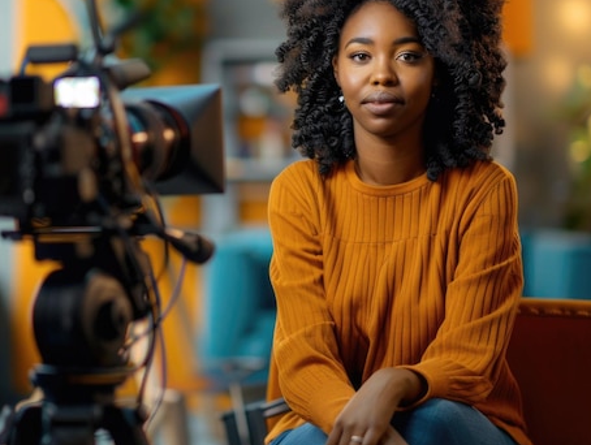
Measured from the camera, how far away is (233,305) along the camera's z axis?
12.4ft

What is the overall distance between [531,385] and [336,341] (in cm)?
34

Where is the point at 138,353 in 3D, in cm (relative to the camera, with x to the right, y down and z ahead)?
(-33, 28, 226)

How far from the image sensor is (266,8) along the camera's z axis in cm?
486

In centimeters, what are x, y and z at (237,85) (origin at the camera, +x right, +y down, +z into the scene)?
(-26, -62, 479)

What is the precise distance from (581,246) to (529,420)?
2189 mm

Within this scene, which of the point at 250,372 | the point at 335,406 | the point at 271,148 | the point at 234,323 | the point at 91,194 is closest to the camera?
the point at 91,194

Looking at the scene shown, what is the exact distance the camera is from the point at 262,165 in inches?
183

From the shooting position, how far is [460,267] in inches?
55.6

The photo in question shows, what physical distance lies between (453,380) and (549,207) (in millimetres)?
3836

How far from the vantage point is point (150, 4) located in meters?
4.47

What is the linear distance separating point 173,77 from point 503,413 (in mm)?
3516

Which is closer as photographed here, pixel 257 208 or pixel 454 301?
pixel 454 301

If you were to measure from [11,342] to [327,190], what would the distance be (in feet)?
11.2

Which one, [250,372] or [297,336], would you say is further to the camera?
[250,372]

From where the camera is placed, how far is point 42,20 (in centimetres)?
458

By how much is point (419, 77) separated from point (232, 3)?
3565 mm

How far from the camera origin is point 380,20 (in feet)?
4.69

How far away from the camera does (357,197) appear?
1488 millimetres

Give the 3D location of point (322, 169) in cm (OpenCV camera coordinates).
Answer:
(4, -8, 153)

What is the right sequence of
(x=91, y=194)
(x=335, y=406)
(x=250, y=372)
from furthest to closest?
(x=250, y=372)
(x=335, y=406)
(x=91, y=194)

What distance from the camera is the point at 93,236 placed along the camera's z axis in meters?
1.14

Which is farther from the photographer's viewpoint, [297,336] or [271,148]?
[271,148]
